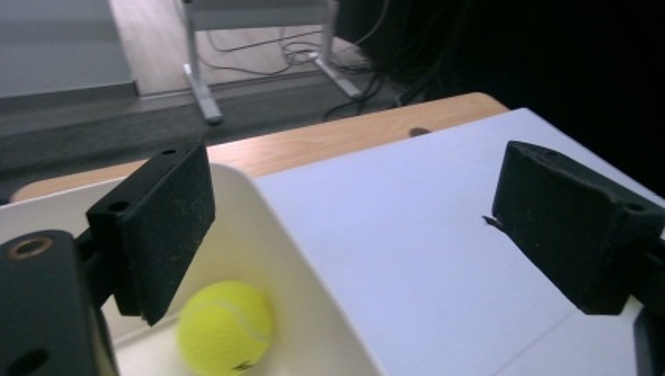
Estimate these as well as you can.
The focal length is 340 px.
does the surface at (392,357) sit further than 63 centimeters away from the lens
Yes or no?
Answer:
no
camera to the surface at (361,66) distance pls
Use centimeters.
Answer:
about 215.7 centimeters
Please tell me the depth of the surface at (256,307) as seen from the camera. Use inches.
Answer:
about 9.5 inches
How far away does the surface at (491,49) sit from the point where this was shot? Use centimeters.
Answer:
about 143.9 centimeters
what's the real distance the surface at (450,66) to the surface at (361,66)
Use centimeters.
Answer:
about 72.6 centimeters
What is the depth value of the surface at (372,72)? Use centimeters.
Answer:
about 212.2 centimeters
